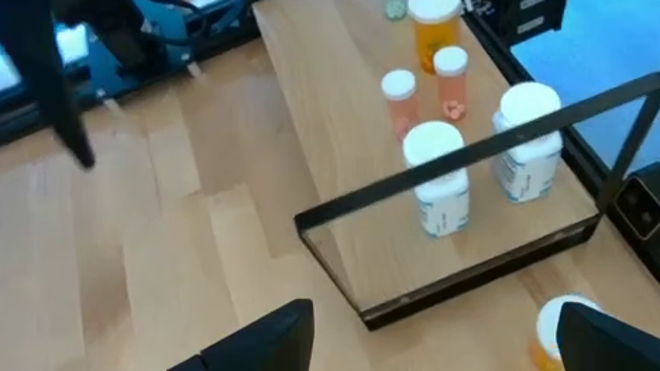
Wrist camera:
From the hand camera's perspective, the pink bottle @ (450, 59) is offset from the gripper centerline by 7 centimetres up.
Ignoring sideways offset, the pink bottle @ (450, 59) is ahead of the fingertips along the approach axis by 29 centimetres.
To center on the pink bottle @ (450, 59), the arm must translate right.
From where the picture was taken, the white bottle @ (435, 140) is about 30 centimetres away.
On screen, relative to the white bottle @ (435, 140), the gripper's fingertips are lower.
